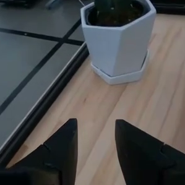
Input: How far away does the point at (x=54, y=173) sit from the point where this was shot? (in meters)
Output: About 0.052 m
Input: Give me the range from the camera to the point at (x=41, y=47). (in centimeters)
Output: About 217.4 cm
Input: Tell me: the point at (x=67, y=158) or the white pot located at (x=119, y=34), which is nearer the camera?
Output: The point at (x=67, y=158)
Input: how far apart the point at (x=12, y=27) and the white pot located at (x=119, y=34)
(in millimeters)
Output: About 2667 mm
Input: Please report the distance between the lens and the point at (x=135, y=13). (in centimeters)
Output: About 36.6 cm
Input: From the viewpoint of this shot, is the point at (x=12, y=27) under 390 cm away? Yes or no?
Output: Yes
